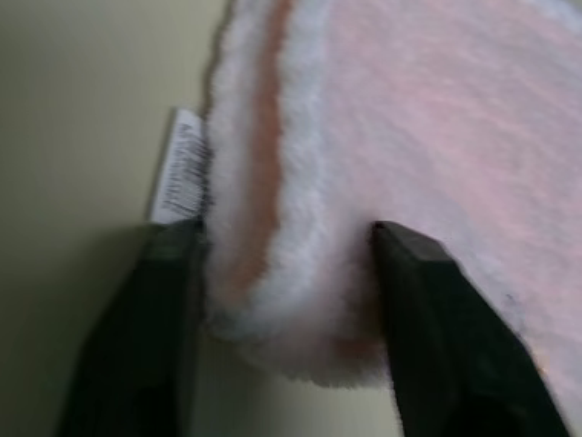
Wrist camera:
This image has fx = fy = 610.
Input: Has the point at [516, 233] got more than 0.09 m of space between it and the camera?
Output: yes
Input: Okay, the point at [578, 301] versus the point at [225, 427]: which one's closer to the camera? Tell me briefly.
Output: The point at [225, 427] is nearer.
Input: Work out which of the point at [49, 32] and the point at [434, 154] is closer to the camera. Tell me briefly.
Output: That would be the point at [49, 32].
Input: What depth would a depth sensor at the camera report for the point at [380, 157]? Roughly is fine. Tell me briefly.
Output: The camera is 0.14 m from the point at [380, 157].
